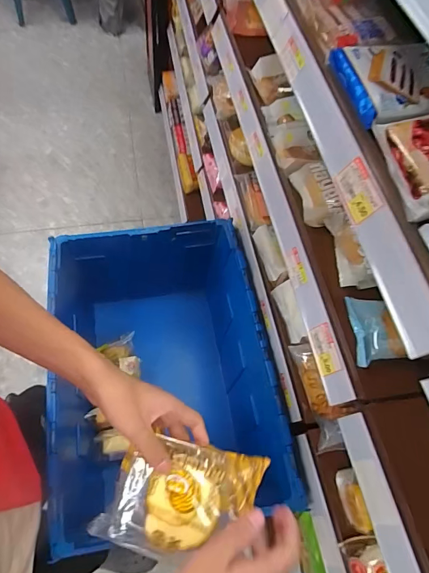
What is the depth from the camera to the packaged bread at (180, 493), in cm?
40.3
